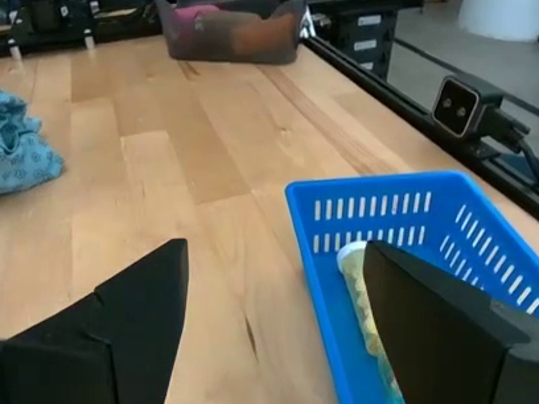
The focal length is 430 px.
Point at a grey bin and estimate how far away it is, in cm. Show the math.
Position in the image: (246, 32)
Edges: (159, 14), (302, 21)
Size in pixels = sqrt((302 - 159)^2 + (21 - 14)^2) = 143 px
True size ≈ 19.7 cm
Distance from the camera = focal length * true size / size in pixels = 430 * 19.7 / 143 = 59.2 cm
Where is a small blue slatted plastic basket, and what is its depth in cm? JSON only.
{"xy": [424, 211], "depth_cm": 29.3}
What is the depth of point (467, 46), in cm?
258.7
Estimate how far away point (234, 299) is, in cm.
29.2
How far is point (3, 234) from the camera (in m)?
0.355
